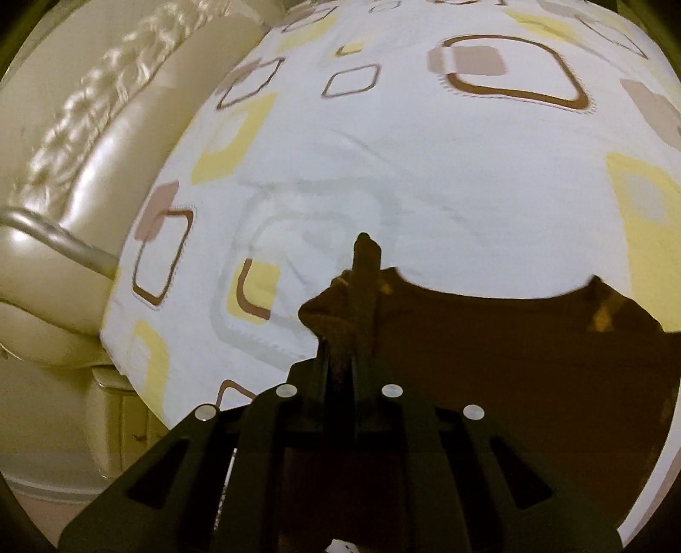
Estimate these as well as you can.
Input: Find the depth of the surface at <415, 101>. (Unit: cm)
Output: 31 centimeters
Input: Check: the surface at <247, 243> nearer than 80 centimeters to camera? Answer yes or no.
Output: yes
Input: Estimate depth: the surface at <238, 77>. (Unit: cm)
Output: 69 centimeters
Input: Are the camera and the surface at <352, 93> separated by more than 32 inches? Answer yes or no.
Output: no
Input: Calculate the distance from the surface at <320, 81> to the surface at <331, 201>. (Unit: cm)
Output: 34 centimeters
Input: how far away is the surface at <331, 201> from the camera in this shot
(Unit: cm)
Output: 32 centimeters
